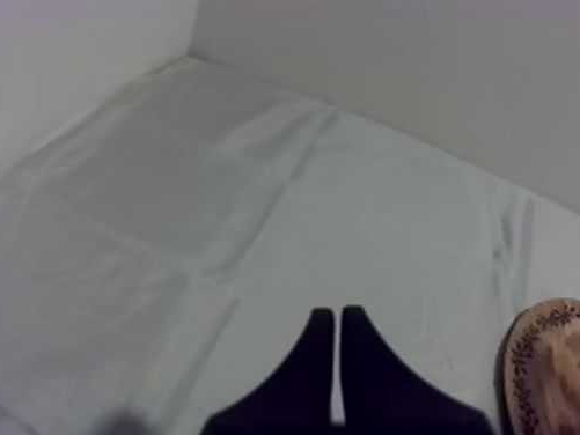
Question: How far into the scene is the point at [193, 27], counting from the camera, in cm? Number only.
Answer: 64.6

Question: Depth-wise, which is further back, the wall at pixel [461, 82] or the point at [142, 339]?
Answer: wall at pixel [461, 82]

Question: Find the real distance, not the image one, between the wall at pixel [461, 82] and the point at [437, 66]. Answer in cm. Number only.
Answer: 3.9

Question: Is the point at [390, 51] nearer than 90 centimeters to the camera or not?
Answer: Yes.

